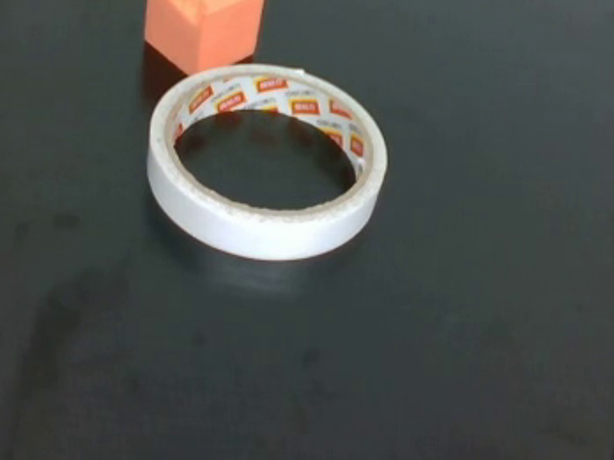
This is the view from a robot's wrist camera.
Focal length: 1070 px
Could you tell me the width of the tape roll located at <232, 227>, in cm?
around 8.8 cm
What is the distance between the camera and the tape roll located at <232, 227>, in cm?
around 38.0 cm
